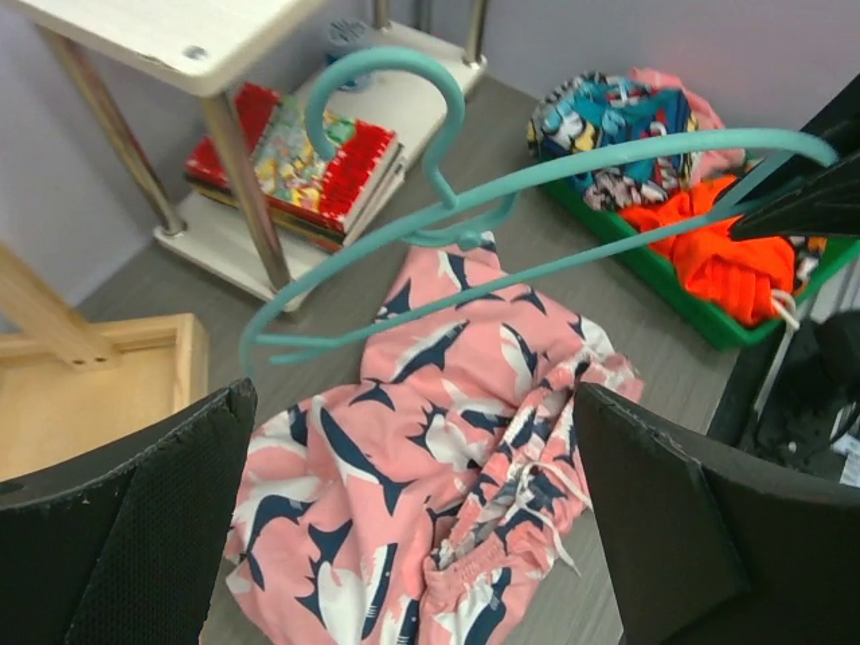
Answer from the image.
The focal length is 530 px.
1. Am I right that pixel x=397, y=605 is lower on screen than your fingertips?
Yes.
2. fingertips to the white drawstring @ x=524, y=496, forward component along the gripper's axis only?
116 mm.
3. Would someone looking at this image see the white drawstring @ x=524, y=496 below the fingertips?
Yes.
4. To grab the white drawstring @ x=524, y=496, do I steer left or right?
Right.
